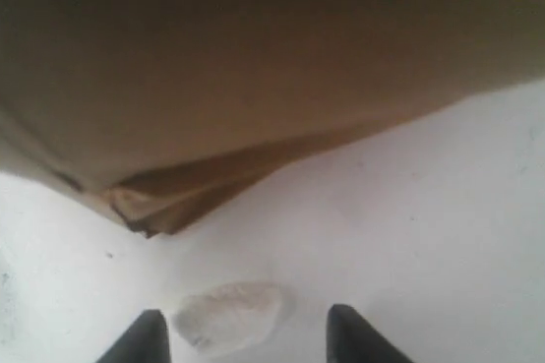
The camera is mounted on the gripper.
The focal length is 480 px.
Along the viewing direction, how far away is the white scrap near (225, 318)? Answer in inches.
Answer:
5.4 inches
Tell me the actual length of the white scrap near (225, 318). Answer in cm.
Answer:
3.4 centimetres
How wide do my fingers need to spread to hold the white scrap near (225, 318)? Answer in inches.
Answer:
0.7 inches
